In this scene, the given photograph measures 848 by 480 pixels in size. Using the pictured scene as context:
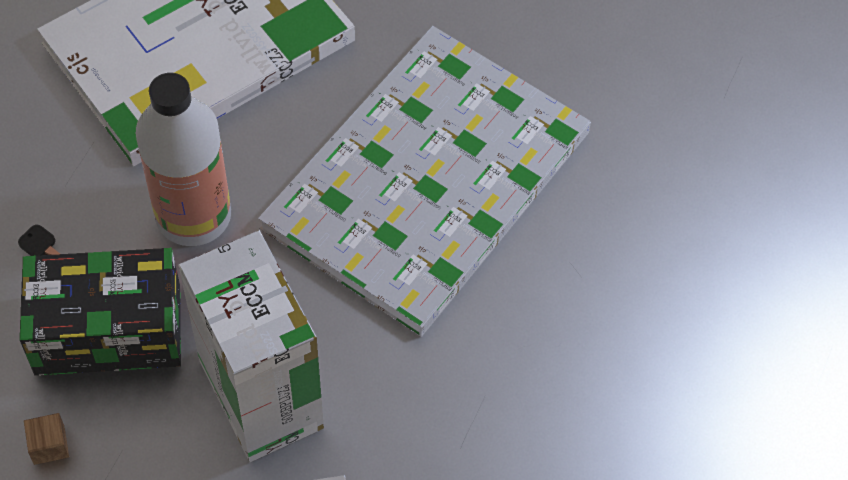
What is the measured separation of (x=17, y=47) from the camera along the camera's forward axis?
59.10 inches

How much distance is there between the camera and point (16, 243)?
140.7 centimetres

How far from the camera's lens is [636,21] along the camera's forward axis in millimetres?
1528

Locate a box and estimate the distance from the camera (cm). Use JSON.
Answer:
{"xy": [254, 344], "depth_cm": 118.8}

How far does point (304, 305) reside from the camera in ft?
4.541

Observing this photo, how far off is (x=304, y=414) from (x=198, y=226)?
0.626 ft

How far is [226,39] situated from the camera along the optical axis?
4.867 feet

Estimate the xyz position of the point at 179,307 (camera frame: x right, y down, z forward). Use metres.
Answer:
(-0.194, 0.054, 1.372)

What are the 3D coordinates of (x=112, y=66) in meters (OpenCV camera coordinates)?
(-0.264, -0.147, 1.468)

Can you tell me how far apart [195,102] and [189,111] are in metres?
0.015

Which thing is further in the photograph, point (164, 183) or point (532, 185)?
point (532, 185)

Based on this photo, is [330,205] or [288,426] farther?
[330,205]

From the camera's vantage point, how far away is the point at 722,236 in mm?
1423

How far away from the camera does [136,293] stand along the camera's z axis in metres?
1.314

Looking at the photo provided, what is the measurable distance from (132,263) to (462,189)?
27.8 centimetres

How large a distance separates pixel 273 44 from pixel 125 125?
5.75 inches

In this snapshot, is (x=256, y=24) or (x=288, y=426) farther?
(x=256, y=24)

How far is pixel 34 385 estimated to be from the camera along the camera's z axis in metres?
1.345
